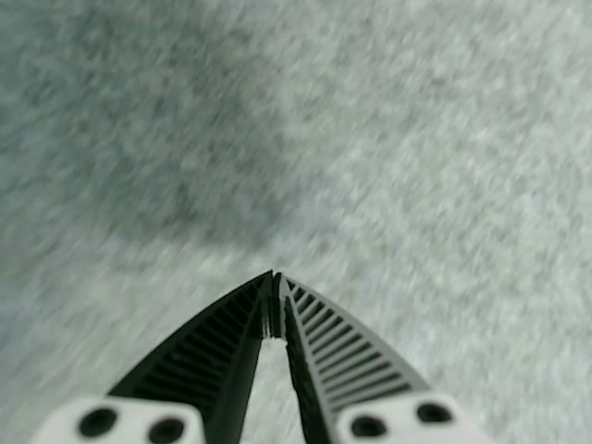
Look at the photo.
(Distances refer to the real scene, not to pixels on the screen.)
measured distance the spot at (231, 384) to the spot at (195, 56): 97 mm.
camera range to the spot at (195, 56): 132 mm.
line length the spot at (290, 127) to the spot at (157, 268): 63 mm.
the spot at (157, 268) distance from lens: 135 mm.
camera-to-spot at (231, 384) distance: 89 mm.
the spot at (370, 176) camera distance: 145 mm.
